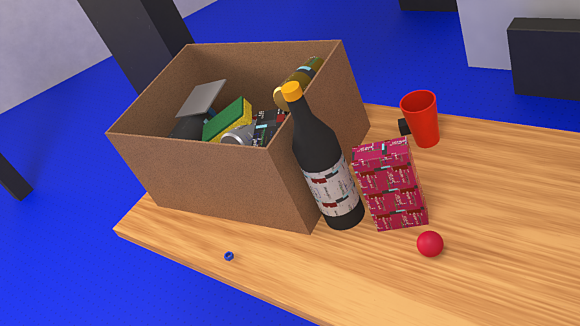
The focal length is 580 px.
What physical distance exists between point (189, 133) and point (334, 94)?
1.049ft

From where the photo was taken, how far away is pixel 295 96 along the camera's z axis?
0.89 metres

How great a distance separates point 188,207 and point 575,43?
1615 millimetres

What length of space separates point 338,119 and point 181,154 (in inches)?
11.95

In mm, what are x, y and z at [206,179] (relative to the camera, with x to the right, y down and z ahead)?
(-157, 31, 1100)

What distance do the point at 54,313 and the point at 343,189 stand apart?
1.90 m

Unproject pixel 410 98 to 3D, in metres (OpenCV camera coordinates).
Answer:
(0.231, -0.123, 1.115)

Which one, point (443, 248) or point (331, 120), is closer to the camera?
point (443, 248)

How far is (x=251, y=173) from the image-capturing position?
100.9 centimetres

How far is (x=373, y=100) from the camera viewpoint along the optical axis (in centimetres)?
274.0

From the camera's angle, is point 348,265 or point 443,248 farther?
point 348,265

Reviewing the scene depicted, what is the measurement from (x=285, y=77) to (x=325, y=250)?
1.325 ft

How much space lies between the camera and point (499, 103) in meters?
2.43

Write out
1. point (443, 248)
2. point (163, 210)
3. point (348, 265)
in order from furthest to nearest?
point (163, 210)
point (348, 265)
point (443, 248)

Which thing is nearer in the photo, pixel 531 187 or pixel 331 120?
pixel 531 187

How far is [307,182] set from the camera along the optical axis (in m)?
1.05

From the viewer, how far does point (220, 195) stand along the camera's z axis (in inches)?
44.10

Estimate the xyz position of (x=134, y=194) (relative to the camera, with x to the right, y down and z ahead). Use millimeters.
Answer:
(-764, 154, 2862)

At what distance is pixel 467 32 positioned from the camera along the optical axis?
2.54m

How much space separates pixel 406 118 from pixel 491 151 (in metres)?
0.17

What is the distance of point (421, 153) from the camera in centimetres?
112.6

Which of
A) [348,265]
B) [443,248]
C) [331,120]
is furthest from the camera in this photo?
[331,120]

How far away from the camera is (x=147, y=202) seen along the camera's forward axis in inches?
51.84
